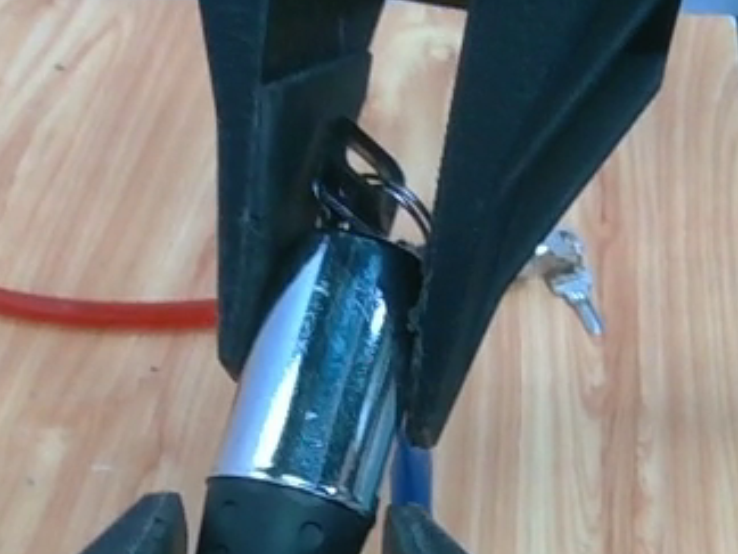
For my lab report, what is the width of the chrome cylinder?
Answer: 2.1 cm
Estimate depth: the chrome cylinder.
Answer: 13.3 cm
